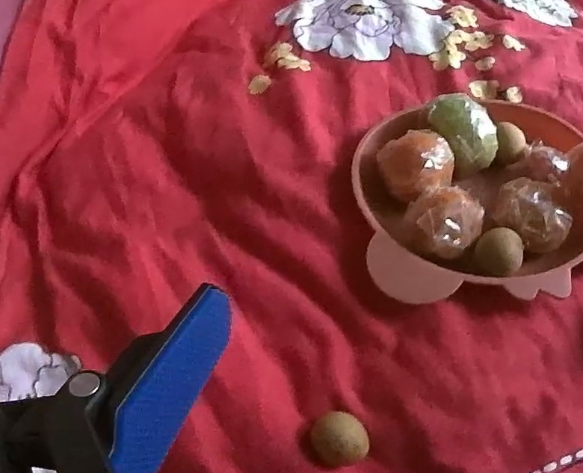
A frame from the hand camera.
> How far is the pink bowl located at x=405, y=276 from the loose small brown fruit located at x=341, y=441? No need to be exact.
The distance is about 8 centimeters.
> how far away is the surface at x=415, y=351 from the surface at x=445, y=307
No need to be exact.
My estimate is 3 centimeters.
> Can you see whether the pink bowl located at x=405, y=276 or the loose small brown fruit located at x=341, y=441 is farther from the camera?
the pink bowl
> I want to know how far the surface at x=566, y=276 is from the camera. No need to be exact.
19 centimeters, roughly.
